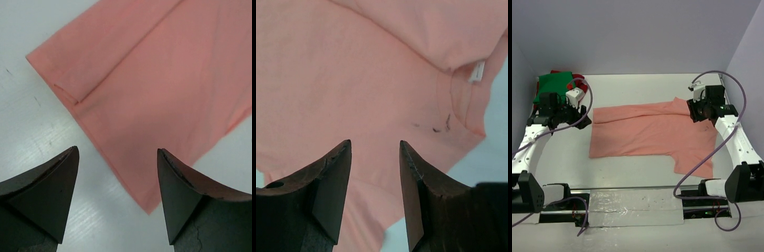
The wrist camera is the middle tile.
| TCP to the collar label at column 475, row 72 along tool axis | 15 cm. |
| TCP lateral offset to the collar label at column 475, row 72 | 13 cm right. |
